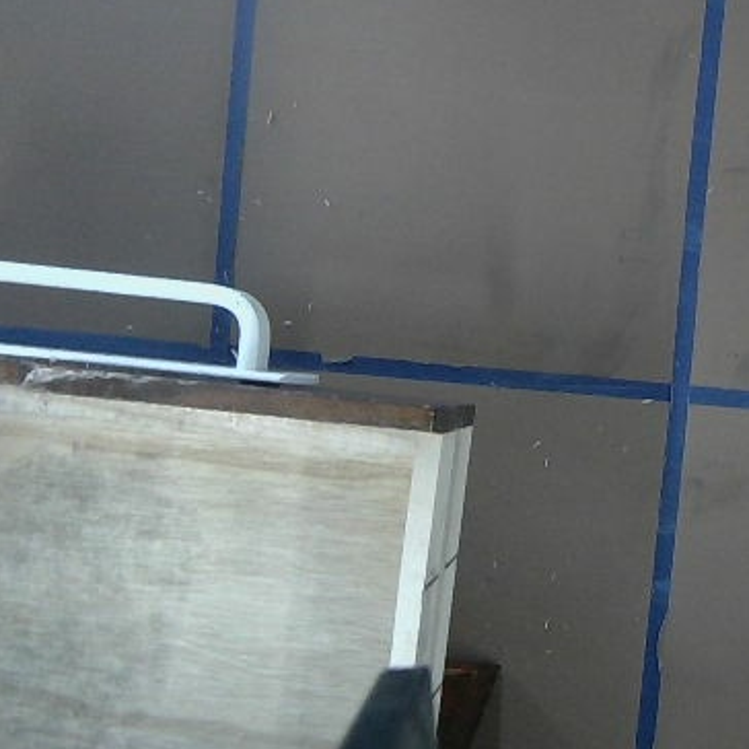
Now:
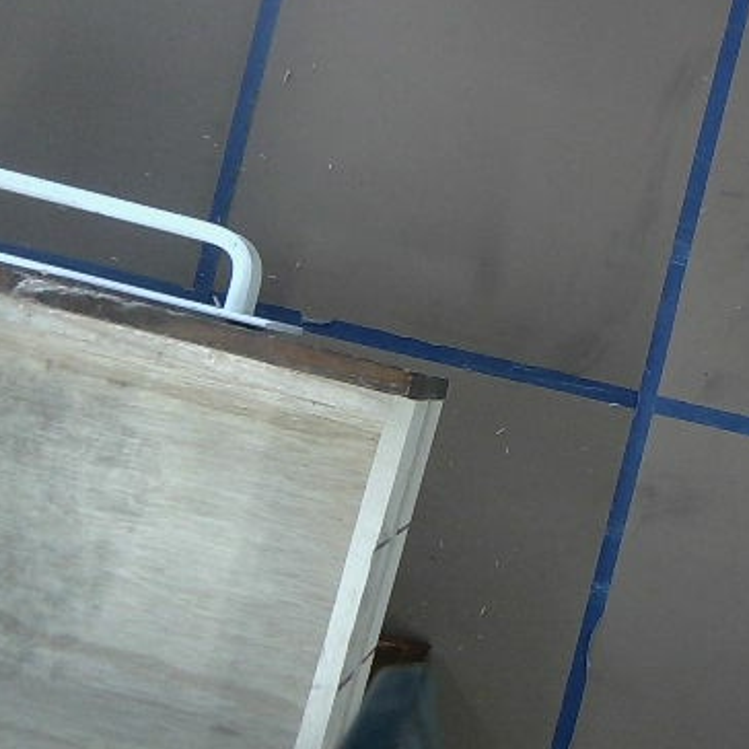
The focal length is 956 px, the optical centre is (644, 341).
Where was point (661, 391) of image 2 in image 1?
[693, 381]
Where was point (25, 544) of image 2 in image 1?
[81, 628]
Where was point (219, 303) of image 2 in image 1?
[233, 361]
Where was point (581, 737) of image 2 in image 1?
[663, 739]
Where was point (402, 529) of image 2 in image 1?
[450, 562]
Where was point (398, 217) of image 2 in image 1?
[403, 243]
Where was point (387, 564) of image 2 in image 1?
[439, 600]
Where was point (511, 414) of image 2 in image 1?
[545, 426]
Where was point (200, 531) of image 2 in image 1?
[250, 592]
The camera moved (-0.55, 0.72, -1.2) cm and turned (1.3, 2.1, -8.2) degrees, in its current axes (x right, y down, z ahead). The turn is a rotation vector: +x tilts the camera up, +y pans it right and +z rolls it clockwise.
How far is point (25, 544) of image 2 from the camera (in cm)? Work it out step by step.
In image 1: (81, 628)
Lens distortion: small
Corrected for the turn = (81, 628) rotated by (-1.3, -2.1, 8.2) degrees = (-9, 570)
Parallax in x = -9 - 25 = -34 px
Pixels from centre = -9 - 644 = -653 px
Depth = (focal length * move right - pixels from centre * move ahead) / parallax = (956 * (-0.55) - (-653) * (-1.2)) / (-34) = (-525.8 - 783.6) / (-34) = -1309.4 / (-34) = 38.5 cm
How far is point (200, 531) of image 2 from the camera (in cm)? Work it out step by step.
In image 1: (250, 592)
Lens distortion: small
Corrected for the turn = (250, 592) rotated by (-1.3, -2.1, 8.2) degrees = (172, 557)
Parallax in x = 172 - 200 = -28 px
Pixels from centre = 172 - 644 = -472 px
Depth = (focal length * move right - pixels from centre * move ahead) / parallax = (956 * (-0.55) - (-472) * (-1.2)) / (-28) = (-525.8 - 566.4) / (-28) = -1092.2 / (-28) = 39.0 cm
